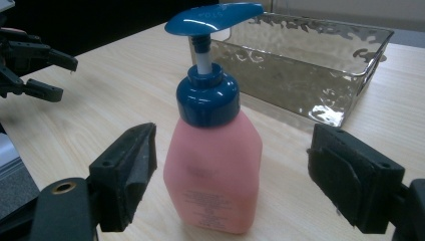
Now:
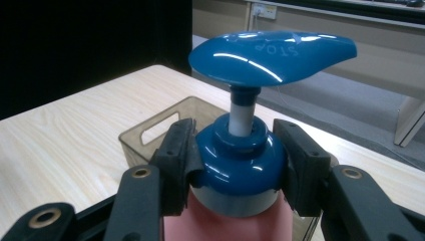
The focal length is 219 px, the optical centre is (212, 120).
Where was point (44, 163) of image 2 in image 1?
[121, 75]
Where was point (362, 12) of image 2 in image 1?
out of view
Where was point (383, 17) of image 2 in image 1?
out of view
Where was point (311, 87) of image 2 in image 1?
hidden
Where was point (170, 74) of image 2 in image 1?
hidden
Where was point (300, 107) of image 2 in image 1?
hidden
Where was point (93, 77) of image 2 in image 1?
hidden
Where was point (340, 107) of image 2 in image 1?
hidden
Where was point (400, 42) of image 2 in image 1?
out of view
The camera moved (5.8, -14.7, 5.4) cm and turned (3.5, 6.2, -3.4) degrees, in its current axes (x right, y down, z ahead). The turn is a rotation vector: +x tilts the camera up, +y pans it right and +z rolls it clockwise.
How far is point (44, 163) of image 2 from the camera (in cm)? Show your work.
Same point in image 1: (121, 75)
Lens distortion: small
With the camera's turn undone = (121, 75) rotated by (-3.5, -6.2, 3.4) degrees = (96, 81)
Shift in y = 81 − 163 = -82 px
Pixels from centre = 81 − 120 = -39 px
Depth = (focal length × move down − pixels from centre × move ahead) / shift = (219 × (-14.7) − (-39) × 5.4) / (-82) = (-3219.3 − (-210.6)) / (-82) = -3008.7 / (-82) = 36.7 cm
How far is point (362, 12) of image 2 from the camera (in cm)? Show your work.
Same point in image 1: out of view, so can't triangulate
Depth by eye ≈ 115.8 cm
